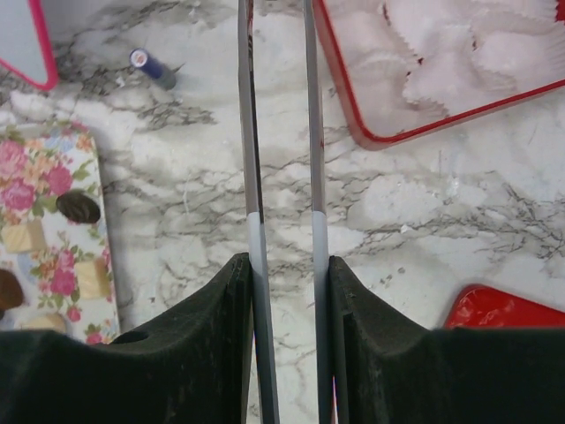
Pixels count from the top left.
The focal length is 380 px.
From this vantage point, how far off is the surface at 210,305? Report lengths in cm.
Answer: Approximately 9.5 cm.
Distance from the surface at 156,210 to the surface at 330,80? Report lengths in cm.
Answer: Approximately 19.0 cm.
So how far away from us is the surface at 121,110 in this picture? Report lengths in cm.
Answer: Approximately 34.5 cm.
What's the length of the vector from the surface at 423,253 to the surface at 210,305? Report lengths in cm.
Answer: Approximately 27.5 cm.
